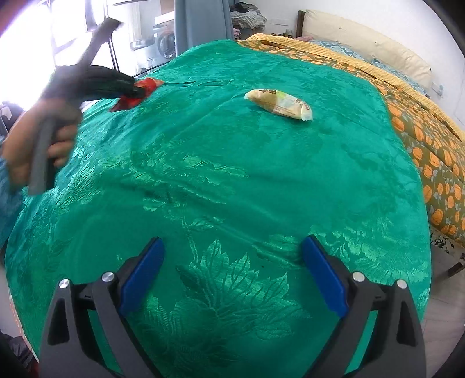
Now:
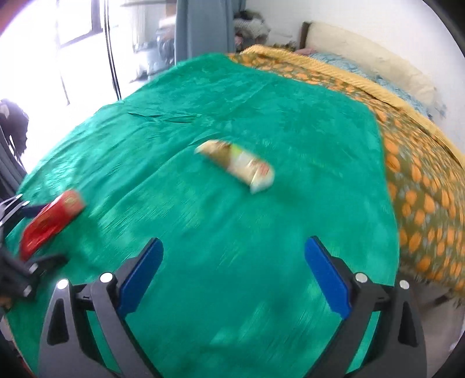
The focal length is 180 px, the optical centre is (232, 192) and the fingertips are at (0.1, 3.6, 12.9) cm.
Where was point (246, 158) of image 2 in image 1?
[291, 98]
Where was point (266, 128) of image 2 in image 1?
[291, 90]
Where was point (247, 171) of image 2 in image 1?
[294, 107]
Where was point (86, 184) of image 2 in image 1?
[130, 132]
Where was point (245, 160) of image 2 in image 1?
[290, 99]
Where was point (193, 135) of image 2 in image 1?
[233, 92]
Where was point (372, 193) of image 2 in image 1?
[388, 137]
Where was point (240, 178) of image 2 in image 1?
[288, 113]
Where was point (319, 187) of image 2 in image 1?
[347, 128]
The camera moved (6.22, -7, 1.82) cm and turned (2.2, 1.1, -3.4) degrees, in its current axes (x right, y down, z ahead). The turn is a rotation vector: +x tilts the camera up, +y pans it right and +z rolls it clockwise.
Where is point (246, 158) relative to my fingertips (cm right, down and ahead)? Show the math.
In image 1: (291, 98)
Lens distortion: too large to triangulate
Estimated depth: about 18.2 cm
Right of the camera = (x - centre x) * depth / focal length = (246 - 232) * 18.2 / 180 = 1.4 cm
Down from the camera = (y - centre y) * depth / focal length = (158 - 192) * 18.2 / 180 = -3.4 cm
Offset = (right, down, depth) - fingertips = (1.4, -3.4, 18.2) - (0.1, 3.6, 12.9) = (1.3, -7.0, 5.3) cm
Between the fingers? no
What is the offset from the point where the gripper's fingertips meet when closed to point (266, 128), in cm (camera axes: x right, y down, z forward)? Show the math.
In image 1: (291, 90)
Lens distortion: too large to triangulate
Estimated depth: about 27.1 cm
Right of the camera: about 5.3 cm
Down from the camera: about -10.1 cm
Offset = (right, down, depth) - fingertips = (5.3, -10.1, 27.1) - (0.1, 3.6, 12.9) = (5.2, -13.7, 14.2) cm
Between the fingers? no
